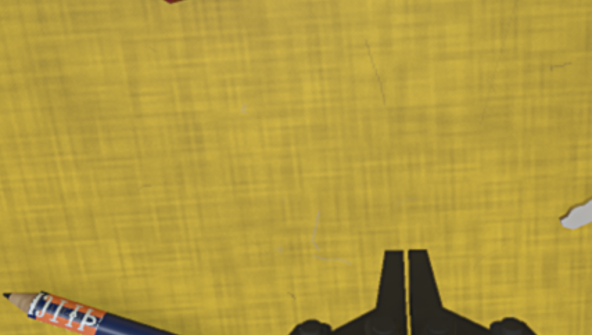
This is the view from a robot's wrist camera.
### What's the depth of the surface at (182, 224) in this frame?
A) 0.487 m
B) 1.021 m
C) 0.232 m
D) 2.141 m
C

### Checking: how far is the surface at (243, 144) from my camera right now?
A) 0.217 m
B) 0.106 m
A

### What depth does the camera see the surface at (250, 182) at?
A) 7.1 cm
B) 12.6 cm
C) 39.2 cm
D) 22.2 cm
D

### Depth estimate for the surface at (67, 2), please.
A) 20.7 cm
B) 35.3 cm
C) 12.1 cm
A

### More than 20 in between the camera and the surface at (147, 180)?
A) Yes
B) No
B

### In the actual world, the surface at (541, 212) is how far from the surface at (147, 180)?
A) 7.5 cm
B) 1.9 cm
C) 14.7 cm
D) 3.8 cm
C

